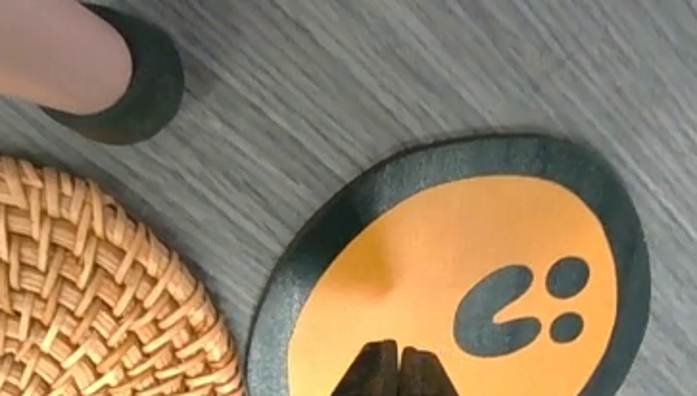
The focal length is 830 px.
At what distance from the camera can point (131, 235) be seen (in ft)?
0.490

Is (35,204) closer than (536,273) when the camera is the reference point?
Yes

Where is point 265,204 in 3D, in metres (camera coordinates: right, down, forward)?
(-0.015, 0.002, 0.156)

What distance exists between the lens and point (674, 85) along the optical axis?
15.8 centimetres

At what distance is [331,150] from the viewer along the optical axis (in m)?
0.154

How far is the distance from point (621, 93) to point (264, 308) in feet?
0.264

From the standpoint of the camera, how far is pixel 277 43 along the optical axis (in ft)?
0.478

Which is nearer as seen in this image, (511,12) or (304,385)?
(511,12)

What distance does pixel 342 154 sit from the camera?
0.507 ft

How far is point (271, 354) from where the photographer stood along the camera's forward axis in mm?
166

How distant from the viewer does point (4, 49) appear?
82 millimetres

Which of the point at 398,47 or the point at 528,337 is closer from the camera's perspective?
the point at 398,47

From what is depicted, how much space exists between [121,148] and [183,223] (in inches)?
0.68

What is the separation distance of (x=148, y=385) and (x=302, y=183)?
4.9 cm

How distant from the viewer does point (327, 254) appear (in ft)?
0.524

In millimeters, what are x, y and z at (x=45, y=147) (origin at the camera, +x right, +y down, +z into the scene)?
(-52, -8, 147)

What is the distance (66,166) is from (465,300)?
8.0 cm

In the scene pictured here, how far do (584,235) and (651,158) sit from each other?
0.020 meters

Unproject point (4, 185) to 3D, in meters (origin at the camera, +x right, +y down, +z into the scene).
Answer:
(-0.057, -0.002, 0.143)

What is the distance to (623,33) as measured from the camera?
15.3 centimetres
